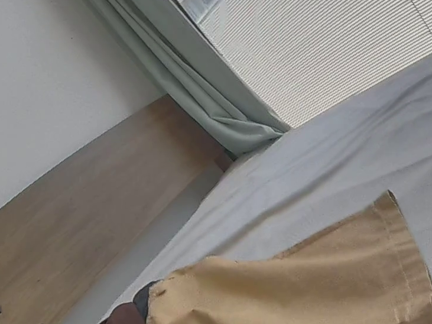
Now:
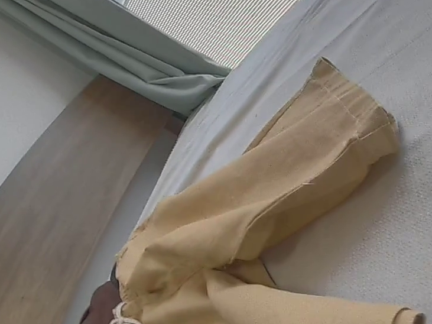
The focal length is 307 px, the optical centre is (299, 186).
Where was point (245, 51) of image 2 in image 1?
[309, 115]
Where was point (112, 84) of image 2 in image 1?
[177, 107]
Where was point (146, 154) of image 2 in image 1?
[191, 181]
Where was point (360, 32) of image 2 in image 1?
[426, 175]
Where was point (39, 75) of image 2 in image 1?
[112, 76]
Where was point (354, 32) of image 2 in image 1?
[421, 172]
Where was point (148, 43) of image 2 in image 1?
[221, 81]
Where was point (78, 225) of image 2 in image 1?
[111, 230]
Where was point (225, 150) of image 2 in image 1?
[275, 226]
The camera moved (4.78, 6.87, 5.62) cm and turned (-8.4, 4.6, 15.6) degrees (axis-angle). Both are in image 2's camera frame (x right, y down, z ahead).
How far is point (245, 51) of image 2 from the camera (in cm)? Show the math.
Same point in image 1: (309, 115)
Lens distortion: too large to triangulate
Depth ≈ 118.9 cm
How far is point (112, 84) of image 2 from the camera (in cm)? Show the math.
Same point in image 1: (177, 107)
Lens distortion: too large to triangulate
Depth ≈ 121.4 cm
